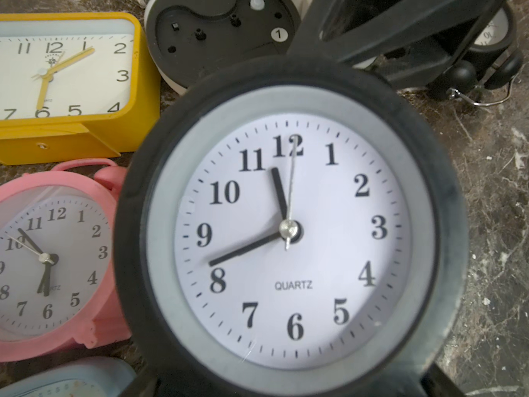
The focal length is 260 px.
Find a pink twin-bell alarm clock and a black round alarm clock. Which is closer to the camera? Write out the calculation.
Pink twin-bell alarm clock: pixel (32, 262), depth ≈ 16.4 cm
Black round alarm clock: pixel (291, 231), depth ≈ 8.2 cm
Compare the depths: 8.2 < 16.4
Answer: black round alarm clock
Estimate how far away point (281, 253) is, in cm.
8.3
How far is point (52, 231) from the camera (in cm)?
17.1
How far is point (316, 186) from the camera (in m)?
0.085
